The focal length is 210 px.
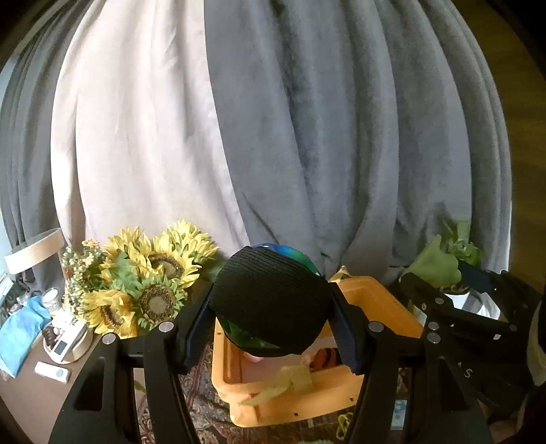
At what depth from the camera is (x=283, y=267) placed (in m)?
0.091

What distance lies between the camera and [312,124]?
1.072 feet

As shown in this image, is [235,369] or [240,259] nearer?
[240,259]

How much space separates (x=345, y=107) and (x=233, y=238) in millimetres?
357

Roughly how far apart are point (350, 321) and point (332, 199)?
0.338m

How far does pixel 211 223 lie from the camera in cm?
39.2

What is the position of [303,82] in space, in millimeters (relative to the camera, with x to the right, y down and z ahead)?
(58, -260, 296)

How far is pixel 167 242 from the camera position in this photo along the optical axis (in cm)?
29.4

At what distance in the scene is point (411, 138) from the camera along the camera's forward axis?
34.7 cm

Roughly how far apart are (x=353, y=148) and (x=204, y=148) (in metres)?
0.297

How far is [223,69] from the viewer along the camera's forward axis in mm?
318

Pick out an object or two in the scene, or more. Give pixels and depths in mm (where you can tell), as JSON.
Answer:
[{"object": "orange bin", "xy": [385, 301], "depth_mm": 315}, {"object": "frog", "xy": [435, 264]}, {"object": "black ribbed soft toy", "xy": [269, 297], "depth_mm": 84}, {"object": "side table", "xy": [24, 389]}]

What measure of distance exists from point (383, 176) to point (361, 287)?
213 millimetres

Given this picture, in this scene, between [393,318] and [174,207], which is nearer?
[393,318]

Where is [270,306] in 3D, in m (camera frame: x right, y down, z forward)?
(0.000, 0.031, 0.082)

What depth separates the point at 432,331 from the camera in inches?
2.97

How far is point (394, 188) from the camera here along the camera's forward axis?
0.340 meters

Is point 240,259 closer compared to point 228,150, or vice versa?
point 240,259
